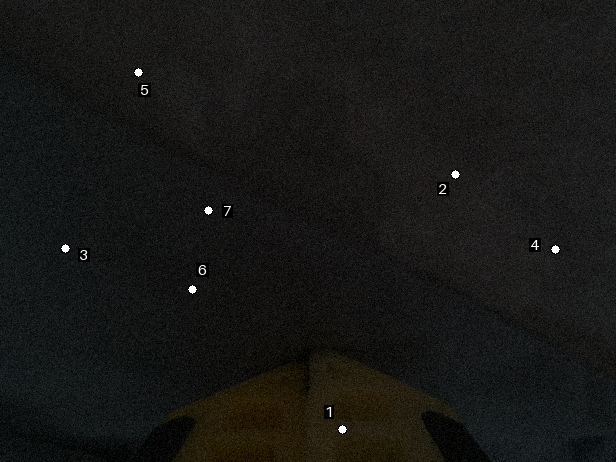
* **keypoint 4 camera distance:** 9.3 cm
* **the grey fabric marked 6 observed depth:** 8.5 cm
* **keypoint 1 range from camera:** 5.9 cm
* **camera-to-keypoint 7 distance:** 8.2 cm
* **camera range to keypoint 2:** 8.7 cm
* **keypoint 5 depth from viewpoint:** 7.6 cm
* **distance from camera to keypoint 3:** 8.2 cm
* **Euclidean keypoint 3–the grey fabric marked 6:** 2.9 cm
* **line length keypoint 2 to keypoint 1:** 6.0 cm
